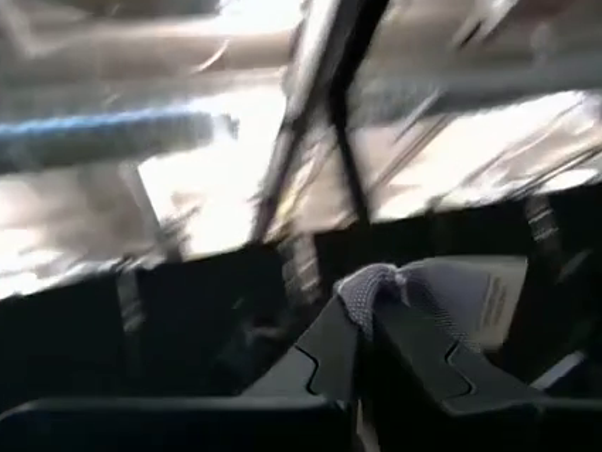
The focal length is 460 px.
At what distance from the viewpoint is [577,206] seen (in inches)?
74.11

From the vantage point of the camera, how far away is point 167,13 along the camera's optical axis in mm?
1627

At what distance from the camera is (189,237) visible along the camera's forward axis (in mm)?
3626

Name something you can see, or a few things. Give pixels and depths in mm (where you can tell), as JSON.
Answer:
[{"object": "towel", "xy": [367, 281], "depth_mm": 102}, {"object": "white label", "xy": [479, 298]}]

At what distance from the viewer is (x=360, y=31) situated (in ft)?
2.203

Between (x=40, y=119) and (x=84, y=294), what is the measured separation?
1360 mm

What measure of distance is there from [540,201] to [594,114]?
251.1 centimetres

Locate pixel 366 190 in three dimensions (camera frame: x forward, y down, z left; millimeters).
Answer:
(801, -62, -115)

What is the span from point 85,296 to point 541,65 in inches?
136.28

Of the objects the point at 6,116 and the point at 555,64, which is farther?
the point at 555,64

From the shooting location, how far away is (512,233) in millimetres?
1784

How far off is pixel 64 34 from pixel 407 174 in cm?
240.0

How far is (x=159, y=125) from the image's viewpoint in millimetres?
2588

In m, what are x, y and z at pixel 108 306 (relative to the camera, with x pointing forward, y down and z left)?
(1.469, 0.254, 0.603)

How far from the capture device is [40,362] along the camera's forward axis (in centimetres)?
138.5

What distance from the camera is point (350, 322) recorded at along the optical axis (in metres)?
0.083

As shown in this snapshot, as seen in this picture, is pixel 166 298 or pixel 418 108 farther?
pixel 418 108
